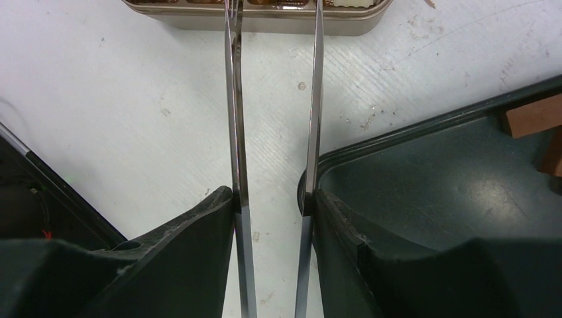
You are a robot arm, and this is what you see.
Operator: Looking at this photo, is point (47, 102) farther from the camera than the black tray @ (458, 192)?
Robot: yes
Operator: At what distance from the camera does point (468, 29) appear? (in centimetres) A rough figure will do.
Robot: 21 centimetres
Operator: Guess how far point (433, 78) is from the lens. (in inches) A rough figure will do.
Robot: 9 inches
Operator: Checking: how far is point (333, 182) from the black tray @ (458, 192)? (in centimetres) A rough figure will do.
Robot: 10 centimetres
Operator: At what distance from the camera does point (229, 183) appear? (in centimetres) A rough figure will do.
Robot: 27 centimetres
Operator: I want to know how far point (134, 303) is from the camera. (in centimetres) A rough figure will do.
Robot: 5 centimetres
